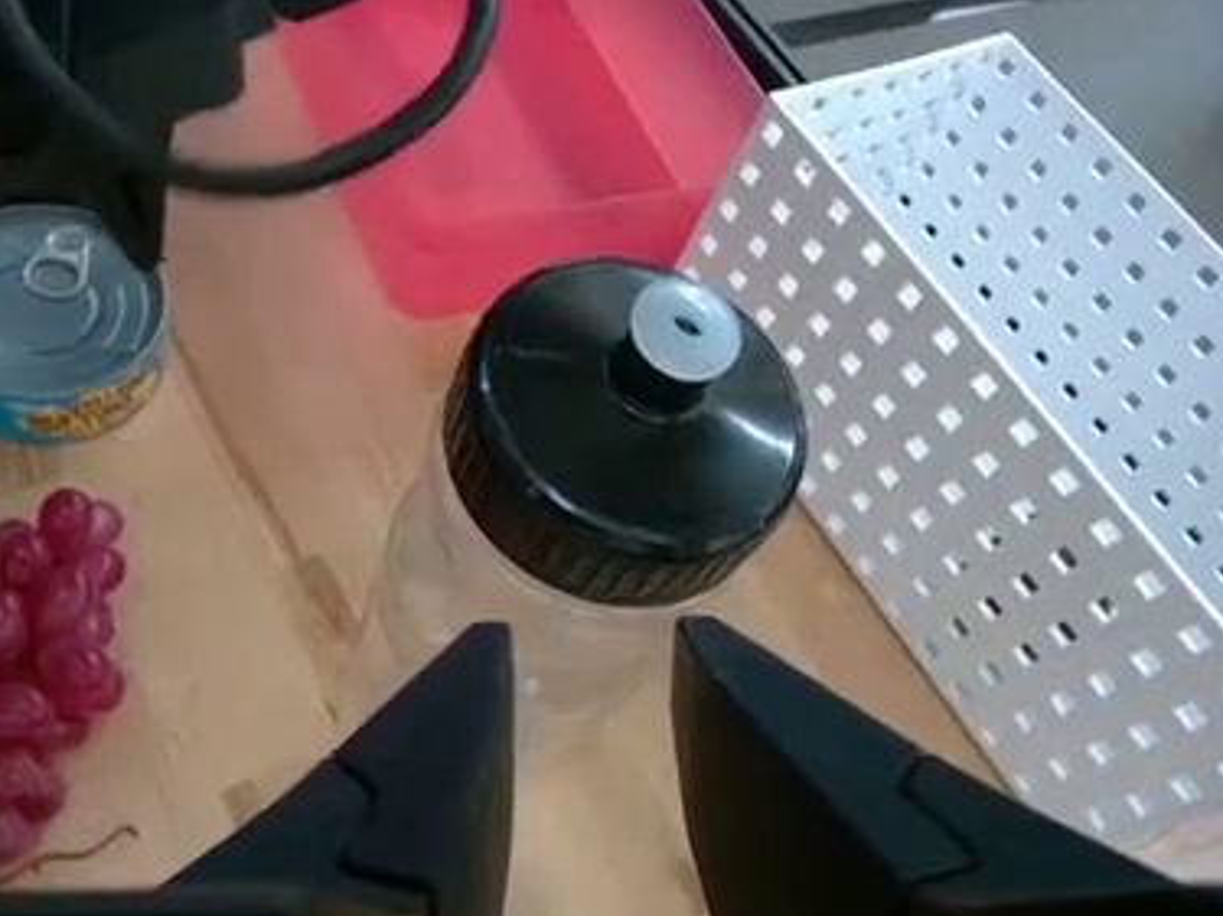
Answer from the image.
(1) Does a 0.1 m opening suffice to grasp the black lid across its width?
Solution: yep
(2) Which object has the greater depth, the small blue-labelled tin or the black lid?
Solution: the small blue-labelled tin
